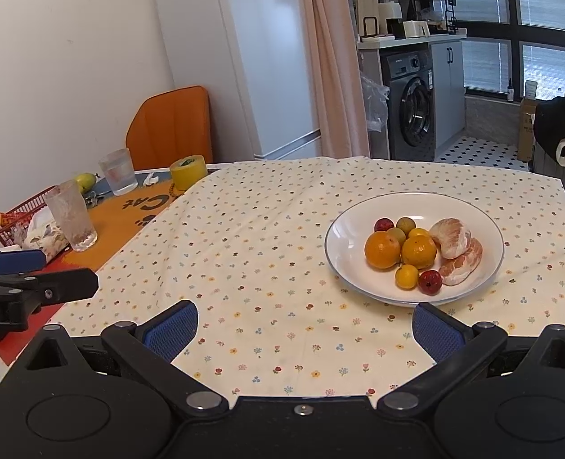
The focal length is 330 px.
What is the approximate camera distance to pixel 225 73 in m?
1.105

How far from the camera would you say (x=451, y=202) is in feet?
1.310

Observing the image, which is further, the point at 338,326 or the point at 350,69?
the point at 350,69

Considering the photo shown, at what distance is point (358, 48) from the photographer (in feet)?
4.896

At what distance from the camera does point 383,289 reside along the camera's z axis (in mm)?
342

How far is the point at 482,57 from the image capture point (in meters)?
2.137

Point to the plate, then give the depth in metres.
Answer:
(492, 237), 0.328 metres

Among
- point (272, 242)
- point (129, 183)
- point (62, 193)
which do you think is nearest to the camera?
point (272, 242)

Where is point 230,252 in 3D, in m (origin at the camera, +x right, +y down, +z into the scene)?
(-0.074, 0.032, 0.470)

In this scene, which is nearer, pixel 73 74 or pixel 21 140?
pixel 21 140

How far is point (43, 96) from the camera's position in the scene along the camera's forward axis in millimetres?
1024

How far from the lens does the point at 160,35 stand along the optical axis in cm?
127.4

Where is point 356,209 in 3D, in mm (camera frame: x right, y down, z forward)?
(95, -27, 429)

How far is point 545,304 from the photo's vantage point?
26.1 centimetres

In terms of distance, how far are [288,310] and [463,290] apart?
0.611 feet

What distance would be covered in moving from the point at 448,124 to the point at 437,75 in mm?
439

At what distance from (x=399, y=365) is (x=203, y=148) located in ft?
3.573

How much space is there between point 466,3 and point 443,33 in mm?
441
